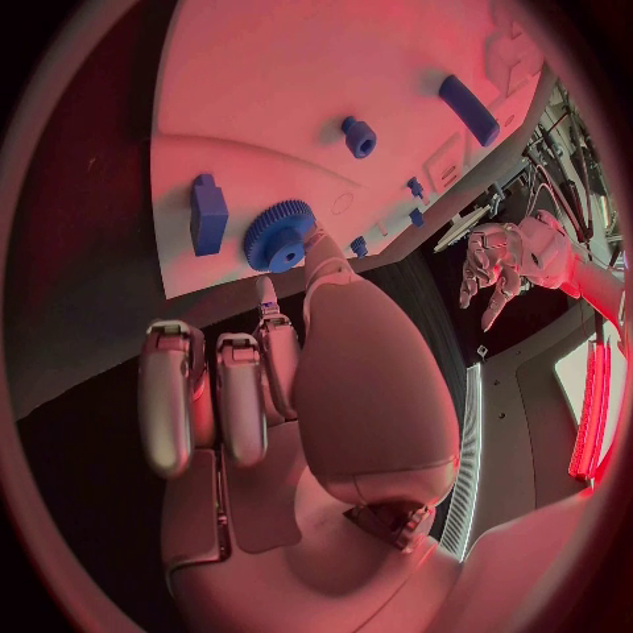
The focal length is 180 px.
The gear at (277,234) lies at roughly 12 centimetres from the camera.
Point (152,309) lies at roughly 12 centimetres from the camera.
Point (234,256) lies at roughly 13 centimetres from the camera.
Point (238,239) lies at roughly 12 centimetres from the camera.
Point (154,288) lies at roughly 10 centimetres from the camera.
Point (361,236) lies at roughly 24 centimetres from the camera.
